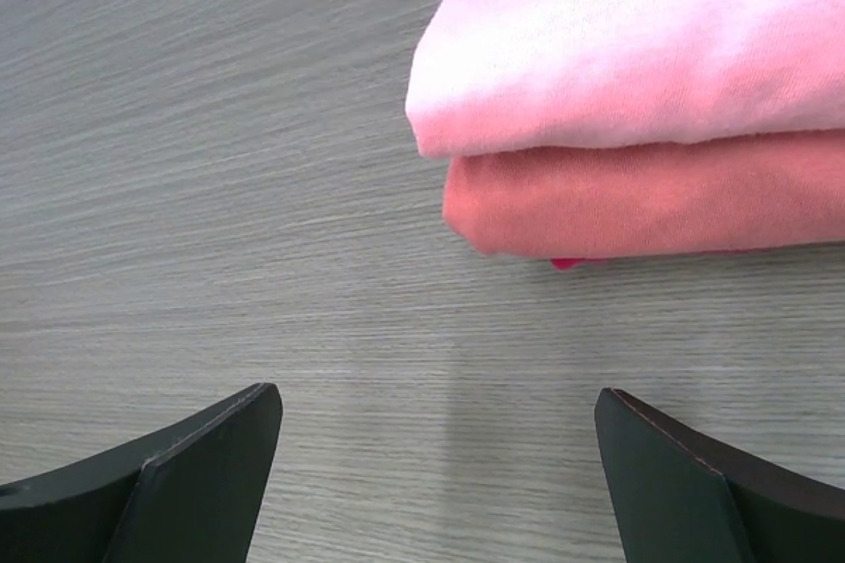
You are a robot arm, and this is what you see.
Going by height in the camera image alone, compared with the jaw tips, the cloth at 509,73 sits higher.
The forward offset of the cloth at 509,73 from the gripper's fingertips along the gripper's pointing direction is 4.5 cm.
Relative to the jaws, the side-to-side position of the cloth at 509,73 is 1.7 cm right.
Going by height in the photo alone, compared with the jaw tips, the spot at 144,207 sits higher.
